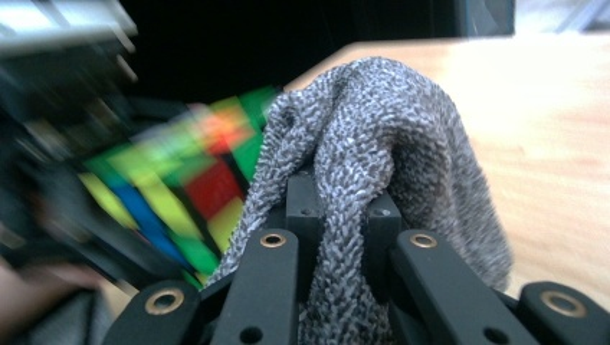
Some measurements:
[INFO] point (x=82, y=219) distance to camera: 5 inches.
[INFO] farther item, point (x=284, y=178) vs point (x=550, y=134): Point (x=550, y=134).
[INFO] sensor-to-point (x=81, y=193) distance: 5 inches.
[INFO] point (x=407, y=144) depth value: 3 inches.
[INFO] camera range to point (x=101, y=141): 6 inches.
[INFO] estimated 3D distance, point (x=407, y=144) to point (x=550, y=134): 11 inches.
